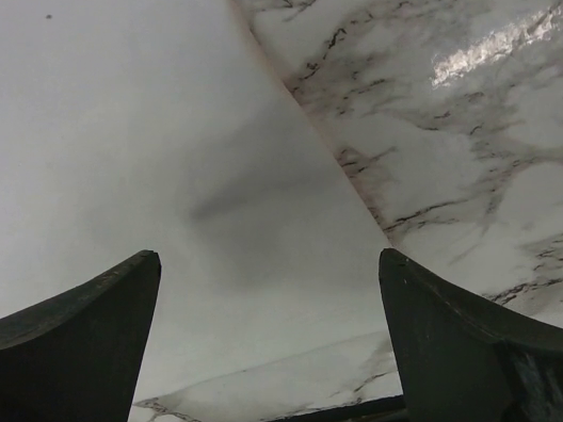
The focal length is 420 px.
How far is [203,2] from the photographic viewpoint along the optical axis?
0.126 meters

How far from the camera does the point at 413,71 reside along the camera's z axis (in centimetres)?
13.0

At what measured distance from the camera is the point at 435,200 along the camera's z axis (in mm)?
151

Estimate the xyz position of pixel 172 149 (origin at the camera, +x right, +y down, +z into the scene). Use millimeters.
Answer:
(-40, -22, 152)

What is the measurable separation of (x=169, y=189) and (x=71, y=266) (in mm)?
66

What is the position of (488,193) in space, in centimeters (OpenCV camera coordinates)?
(7.4, -0.6, 14.7)

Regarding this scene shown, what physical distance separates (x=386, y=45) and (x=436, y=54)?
16mm

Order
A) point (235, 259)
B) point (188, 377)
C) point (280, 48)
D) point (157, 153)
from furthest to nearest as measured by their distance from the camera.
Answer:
point (188, 377)
point (235, 259)
point (157, 153)
point (280, 48)

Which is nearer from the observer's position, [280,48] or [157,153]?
[280,48]

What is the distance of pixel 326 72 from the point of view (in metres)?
0.133

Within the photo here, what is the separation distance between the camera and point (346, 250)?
16.6cm

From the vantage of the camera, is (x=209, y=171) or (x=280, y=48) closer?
(x=280, y=48)

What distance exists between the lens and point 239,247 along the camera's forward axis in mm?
170

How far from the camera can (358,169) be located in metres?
0.149

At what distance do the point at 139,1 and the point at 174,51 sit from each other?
1.8 centimetres

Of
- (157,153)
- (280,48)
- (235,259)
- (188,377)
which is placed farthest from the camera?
(188,377)

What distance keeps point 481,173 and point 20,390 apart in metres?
0.142

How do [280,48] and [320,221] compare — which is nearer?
[280,48]

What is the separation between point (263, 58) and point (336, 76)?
24 mm

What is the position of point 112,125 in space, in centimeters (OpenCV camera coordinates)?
(-6.1, -3.1, 15.0)

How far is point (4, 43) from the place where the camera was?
13.9cm

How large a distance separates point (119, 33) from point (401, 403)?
8.20 inches

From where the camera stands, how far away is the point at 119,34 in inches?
5.26
